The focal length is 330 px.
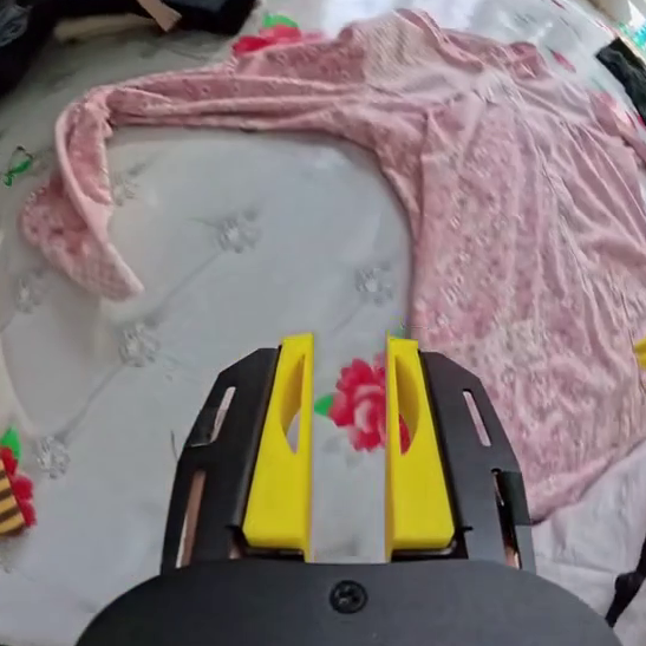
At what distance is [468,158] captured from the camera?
28.2 centimetres

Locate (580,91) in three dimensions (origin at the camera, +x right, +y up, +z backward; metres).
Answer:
(0.429, 0.411, -0.377)

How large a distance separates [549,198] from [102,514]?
19.88 inches

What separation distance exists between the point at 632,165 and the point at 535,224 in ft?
1.142

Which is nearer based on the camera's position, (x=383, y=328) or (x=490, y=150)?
(x=383, y=328)

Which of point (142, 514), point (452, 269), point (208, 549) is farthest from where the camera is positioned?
point (452, 269)

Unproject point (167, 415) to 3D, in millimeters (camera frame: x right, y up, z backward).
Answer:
(-108, -62, -210)

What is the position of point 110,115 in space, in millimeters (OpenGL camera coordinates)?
(-203, 194, -242)

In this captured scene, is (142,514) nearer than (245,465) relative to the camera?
No

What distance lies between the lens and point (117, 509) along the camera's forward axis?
18.7cm

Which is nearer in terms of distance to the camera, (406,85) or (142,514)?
(142,514)

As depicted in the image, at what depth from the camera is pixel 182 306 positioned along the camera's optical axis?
9.02 inches

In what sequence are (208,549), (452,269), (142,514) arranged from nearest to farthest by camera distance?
(208,549) → (142,514) → (452,269)

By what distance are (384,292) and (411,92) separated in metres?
0.227

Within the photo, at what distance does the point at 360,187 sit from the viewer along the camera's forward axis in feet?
0.904

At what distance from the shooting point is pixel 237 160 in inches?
10.40

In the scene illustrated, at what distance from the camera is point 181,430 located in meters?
0.210

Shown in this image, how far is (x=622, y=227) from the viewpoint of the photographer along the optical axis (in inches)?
12.52

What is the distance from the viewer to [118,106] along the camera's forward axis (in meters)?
0.239

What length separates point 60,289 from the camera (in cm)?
21.5

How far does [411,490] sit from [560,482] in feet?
0.885

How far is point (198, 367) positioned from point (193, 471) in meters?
0.159

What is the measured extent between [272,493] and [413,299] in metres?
0.213
